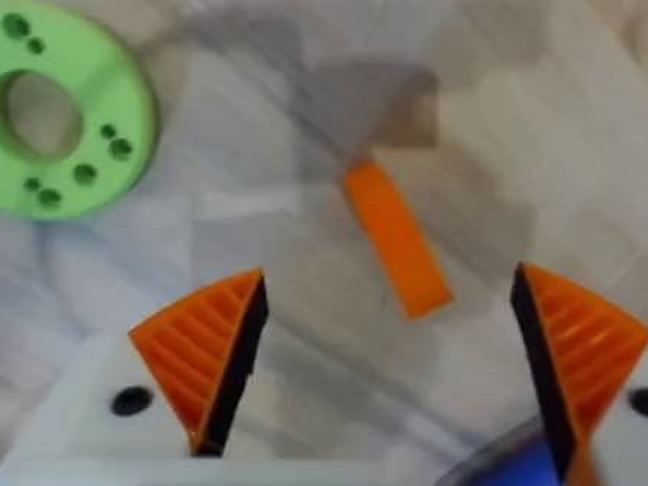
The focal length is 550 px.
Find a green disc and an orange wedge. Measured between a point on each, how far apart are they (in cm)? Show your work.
Green disc: pixel (35, 108), depth ≈ 23.6 cm
Orange wedge: pixel (398, 242), depth ≈ 22.0 cm
Difference in the image plane ≈ 16.6 cm
Depth difference = 23.6 - 22.0 = 1.6 cm
Distance = sqrt(difference in the image plane^2 + depth difference^2) = sqrt(16.6^2 + 1.6^2) = 16.7 cm
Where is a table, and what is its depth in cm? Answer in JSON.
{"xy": [638, 137], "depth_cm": 30.2}
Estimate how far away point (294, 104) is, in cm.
26.1
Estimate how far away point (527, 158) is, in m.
0.295
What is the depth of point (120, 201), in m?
0.263
